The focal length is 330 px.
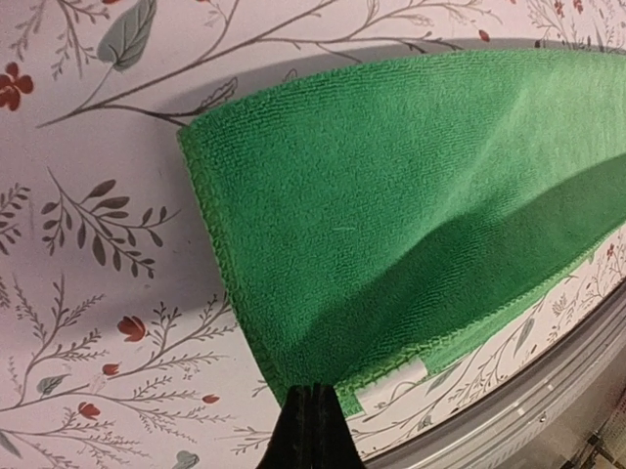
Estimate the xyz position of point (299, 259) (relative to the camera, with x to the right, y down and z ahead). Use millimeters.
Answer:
(-4, 10, 119)

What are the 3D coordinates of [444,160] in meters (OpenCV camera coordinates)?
(0.057, -0.029, 0.131)

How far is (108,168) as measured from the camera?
0.099m

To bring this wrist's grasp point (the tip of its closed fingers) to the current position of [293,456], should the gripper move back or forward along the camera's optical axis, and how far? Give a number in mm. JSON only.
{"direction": "back", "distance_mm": 34}

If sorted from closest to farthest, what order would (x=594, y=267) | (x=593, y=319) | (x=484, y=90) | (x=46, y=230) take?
(x=46, y=230)
(x=484, y=90)
(x=594, y=267)
(x=593, y=319)

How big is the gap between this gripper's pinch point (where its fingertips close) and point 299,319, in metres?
0.033

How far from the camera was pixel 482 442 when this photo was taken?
9.33 inches

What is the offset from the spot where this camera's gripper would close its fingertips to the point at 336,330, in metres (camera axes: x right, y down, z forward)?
(0.010, -0.013, 0.030)

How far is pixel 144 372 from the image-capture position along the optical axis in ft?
0.400

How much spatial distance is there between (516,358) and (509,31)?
0.740ft

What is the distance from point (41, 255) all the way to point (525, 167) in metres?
0.230

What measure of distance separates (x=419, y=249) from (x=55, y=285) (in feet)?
0.496

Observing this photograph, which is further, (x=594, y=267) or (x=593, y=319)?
(x=593, y=319)

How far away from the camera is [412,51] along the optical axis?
4.80 inches

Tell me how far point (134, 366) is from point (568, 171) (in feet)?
0.878

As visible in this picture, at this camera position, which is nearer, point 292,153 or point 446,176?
point 292,153

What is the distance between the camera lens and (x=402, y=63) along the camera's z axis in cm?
11.6

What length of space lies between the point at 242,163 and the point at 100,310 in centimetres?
8.0

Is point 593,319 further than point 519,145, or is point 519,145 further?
point 593,319

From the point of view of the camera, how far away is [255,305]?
0.116 m

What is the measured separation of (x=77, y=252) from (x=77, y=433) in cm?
10.1

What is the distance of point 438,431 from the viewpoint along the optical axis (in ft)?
0.668

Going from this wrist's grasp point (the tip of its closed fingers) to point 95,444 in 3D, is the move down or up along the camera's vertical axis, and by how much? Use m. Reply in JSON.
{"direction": "down", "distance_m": 0.059}

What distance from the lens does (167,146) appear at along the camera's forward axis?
104 mm

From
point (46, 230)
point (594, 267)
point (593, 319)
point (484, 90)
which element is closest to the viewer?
point (46, 230)

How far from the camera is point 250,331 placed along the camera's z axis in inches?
4.52

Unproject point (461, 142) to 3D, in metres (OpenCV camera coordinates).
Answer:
(0.066, -0.038, 0.132)
